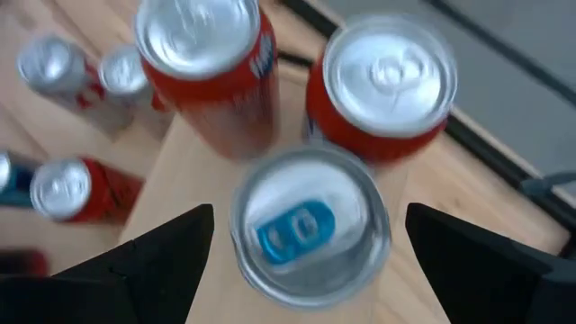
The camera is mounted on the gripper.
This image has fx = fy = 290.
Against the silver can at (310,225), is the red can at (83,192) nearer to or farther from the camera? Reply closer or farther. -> farther
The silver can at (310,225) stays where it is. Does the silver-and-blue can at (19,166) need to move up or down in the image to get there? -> down
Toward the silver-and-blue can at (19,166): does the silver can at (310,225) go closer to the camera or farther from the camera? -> farther
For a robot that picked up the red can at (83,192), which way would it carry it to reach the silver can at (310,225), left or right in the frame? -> right
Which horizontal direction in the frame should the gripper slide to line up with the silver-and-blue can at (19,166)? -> left
